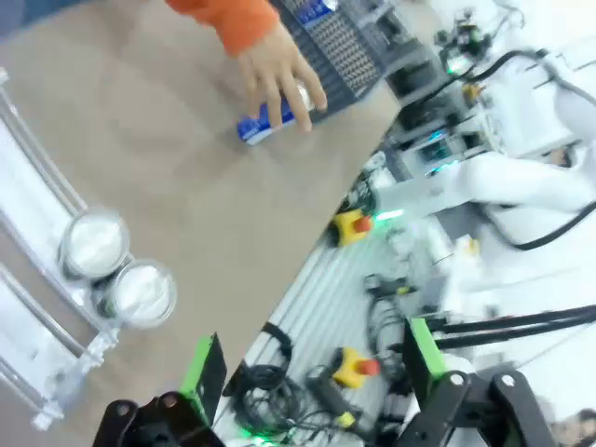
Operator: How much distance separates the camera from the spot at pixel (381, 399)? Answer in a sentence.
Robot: Measured from the camera, the spot at pixel (381, 399) is 86.8 cm away.
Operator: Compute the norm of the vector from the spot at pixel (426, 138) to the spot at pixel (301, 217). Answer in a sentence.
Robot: As the crow flies, the spot at pixel (426, 138) to the spot at pixel (301, 217) is 247.2 cm.
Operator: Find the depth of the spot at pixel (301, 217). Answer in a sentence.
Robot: The distance from the camera to the spot at pixel (301, 217) is 60.0 cm.
